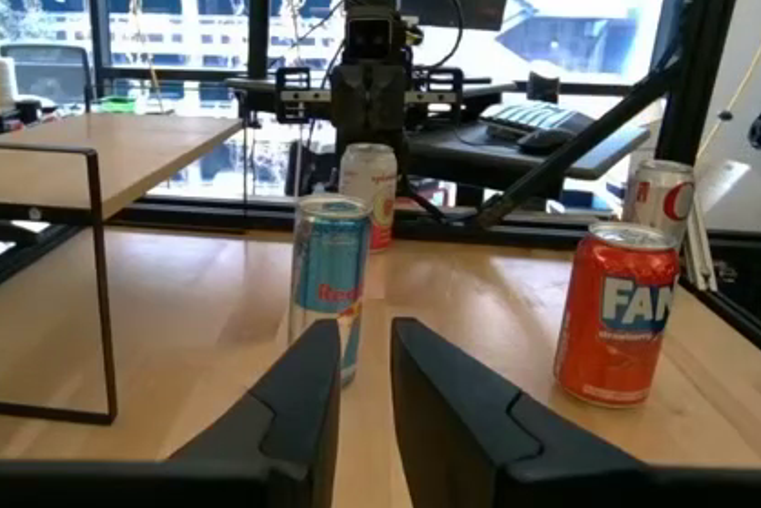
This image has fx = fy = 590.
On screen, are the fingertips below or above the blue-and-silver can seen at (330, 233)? below
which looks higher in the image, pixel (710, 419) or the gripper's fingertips the gripper's fingertips
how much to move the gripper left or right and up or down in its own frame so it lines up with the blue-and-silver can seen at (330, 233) right by 5 mm, down by 71 mm
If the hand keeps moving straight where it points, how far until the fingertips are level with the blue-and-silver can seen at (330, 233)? 261 mm
